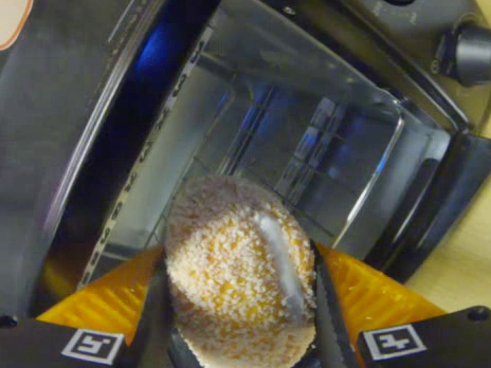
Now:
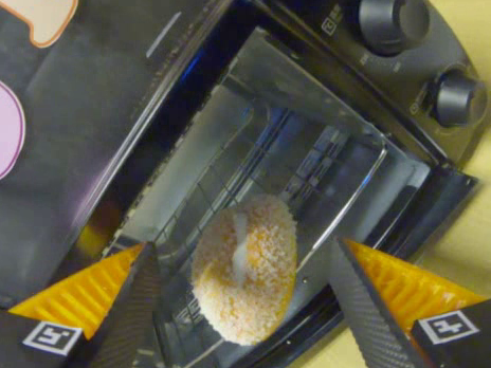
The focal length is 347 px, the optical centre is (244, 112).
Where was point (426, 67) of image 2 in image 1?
[443, 17]
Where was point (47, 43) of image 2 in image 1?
[5, 45]
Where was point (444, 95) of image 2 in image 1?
[464, 49]
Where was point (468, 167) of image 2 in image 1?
[487, 131]
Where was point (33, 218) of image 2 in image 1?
[17, 230]
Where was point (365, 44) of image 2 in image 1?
out of view
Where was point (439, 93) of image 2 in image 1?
[457, 47]
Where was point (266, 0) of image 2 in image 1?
out of view
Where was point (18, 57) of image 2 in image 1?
out of view
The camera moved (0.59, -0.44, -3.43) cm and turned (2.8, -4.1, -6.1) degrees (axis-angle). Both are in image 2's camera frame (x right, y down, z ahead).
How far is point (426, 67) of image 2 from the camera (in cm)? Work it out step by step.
Same point in image 1: (443, 17)
Lens distortion: too large to triangulate
Depth ≈ 15.5 cm
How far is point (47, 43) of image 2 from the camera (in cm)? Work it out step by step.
Same point in image 1: (5, 45)
Lens distortion: too large to triangulate
Depth ≈ 52.2 cm
